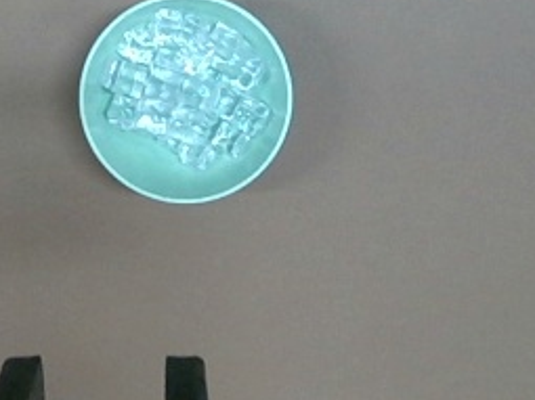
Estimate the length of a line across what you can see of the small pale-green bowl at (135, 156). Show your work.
Real size ≈ 13.7 cm
Edge pixels: (80, 97), (292, 97)
Size in pixels = 292 - 80 = 212 px
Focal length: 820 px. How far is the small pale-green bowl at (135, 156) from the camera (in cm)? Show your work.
Distance = focal length · real size / size in pixels = 820 · 13.7 / 212 = 53.0 cm
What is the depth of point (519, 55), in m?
0.55
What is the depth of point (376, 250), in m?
0.58
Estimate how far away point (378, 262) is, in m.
0.58
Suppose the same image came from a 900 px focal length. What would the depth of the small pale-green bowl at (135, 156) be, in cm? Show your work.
Distance = focal length · real size / size in pixels = 900 · 13.7 / 212 = 58.2 cm
